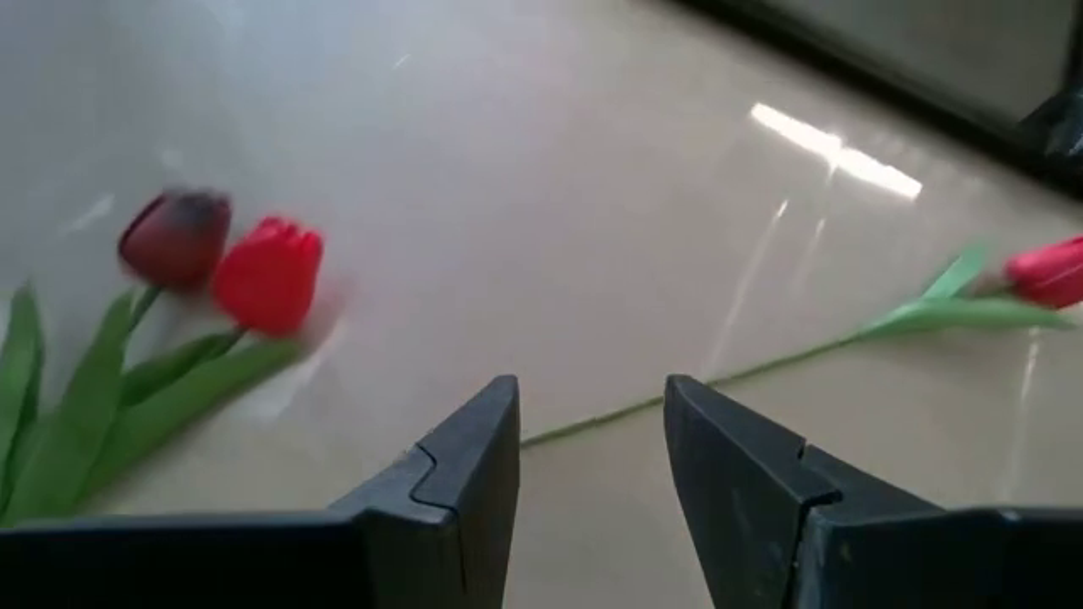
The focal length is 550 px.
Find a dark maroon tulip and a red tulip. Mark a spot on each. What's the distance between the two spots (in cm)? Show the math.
Dark maroon tulip: pixel (171, 247), depth ≈ 21.3 cm
Red tulip: pixel (268, 269), depth ≈ 20.8 cm
Offset in the image plane ≈ 4.2 cm
Depth offset = 21.3 - 20.8 = 0.5 cm
Straight-line distance = sqrt(offset in the image plane^2 + depth offset^2) = sqrt(4.2^2 + 0.5^2) = 4.2 cm
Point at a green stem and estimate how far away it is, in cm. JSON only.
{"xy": [787, 361], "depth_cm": 25.7}
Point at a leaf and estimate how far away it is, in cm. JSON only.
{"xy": [61, 455], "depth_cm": 19.6}
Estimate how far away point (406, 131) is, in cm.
29.0
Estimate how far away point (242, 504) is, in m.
0.203
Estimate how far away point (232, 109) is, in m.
0.283
